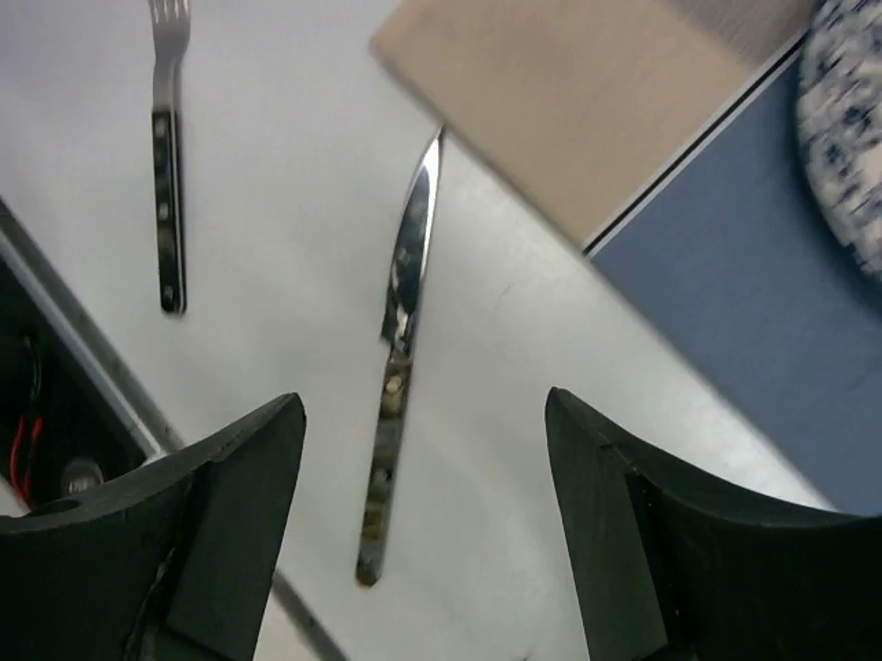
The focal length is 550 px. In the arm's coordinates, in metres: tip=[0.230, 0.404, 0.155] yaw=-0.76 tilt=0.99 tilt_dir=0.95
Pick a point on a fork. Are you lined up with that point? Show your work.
Fork: pixel (166, 179)
Where the gripper would land if it went straight down: (487, 398)
Error right in the image ≈ -0.180 m
Error up in the image ≈ 0.126 m
Image right, in the arm's axes = (cos(yaw), sin(yaw)) = (cos(-0.76), sin(-0.76)) = (0.725, -0.689)
Image up, in the arm's axes = (-sin(yaw), cos(yaw)) = (0.689, 0.725)
Move = error right · image right + error up · image up = -0.180 · (0.725, -0.689) + 0.126 · (0.689, 0.725) = (-0.044, 0.215) m
Target = tip + move = (0.230, 0.404) + (-0.044, 0.215) = (0.186, 0.619) m
Distance to move = √((-0.044)² + 0.215²) = 0.219 m
Lined up (within 0.02 m)? 0.219 ≥ 0.02, so no
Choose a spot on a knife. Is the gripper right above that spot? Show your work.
Knife: pixel (400, 358)
Where the gripper would land if it went straight down: (487, 398)
Error right in the image ≈ -0.043 m
Error up in the image ≈ 0.021 m
Image right, in the arm's axes = (cos(yaw), sin(yaw)) = (cos(-0.76), sin(-0.76)) = (0.725, -0.689)
Image up, in the arm's axes = (-sin(yaw), cos(yaw)) = (0.689, 0.725)
Move = error right · image right + error up · image up = -0.043 · (0.725, -0.689) + 0.021 · (0.689, 0.725) = (-0.017, 0.045) m
Target = tip + move = (0.230, 0.404) + (-0.017, 0.045) = (0.213, 0.449) m
Distance to move = √((-0.017)² + 0.045²) = 0.048 m
Lined up (within 0.02 m)? 0.048 ≥ 0.02, so no
